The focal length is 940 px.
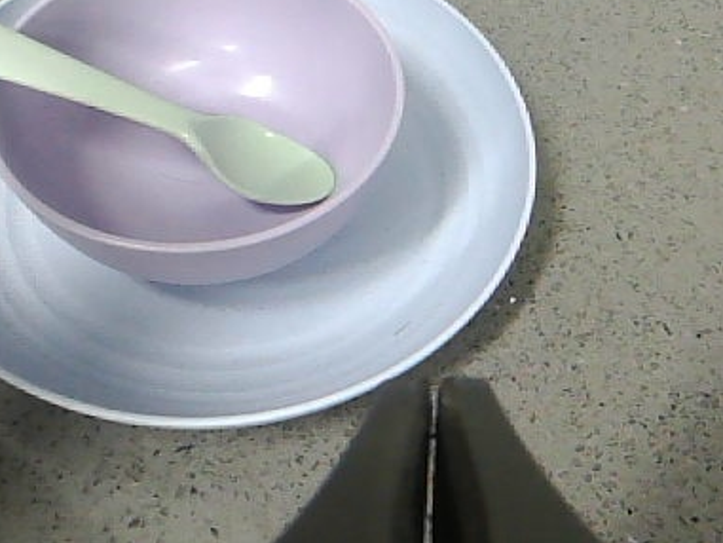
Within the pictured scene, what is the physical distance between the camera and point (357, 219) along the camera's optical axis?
0.357 metres

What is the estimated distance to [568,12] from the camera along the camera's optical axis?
43.5 centimetres

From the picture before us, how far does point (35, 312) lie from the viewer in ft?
1.040

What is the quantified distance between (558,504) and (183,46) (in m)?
0.327

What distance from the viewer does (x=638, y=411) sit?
1.055 ft

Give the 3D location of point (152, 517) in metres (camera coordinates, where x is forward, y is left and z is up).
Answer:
(0.297, 0.063, -0.075)

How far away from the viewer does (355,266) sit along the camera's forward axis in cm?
34.4

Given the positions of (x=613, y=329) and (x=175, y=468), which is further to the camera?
(x=613, y=329)

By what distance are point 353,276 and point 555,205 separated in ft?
0.296

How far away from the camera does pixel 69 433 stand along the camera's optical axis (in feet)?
1.020

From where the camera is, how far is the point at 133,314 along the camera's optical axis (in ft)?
1.062

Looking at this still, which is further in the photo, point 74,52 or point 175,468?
point 74,52

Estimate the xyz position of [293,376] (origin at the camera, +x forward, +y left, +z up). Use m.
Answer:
(0.309, 0.022, -0.034)

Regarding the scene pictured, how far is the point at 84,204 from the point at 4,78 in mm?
49

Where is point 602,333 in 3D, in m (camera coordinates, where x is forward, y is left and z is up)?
(0.338, -0.088, -0.023)

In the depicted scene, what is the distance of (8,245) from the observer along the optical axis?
1.084 ft

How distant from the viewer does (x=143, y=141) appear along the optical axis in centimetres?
36.2

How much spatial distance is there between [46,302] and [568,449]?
0.180 metres

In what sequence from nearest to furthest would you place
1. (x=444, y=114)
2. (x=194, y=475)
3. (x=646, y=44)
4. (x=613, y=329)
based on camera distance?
(x=194, y=475) < (x=613, y=329) < (x=444, y=114) < (x=646, y=44)

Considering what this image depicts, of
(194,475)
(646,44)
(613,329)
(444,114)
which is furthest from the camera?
(646,44)

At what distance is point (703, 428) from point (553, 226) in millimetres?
95

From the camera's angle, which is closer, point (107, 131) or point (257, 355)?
point (257, 355)
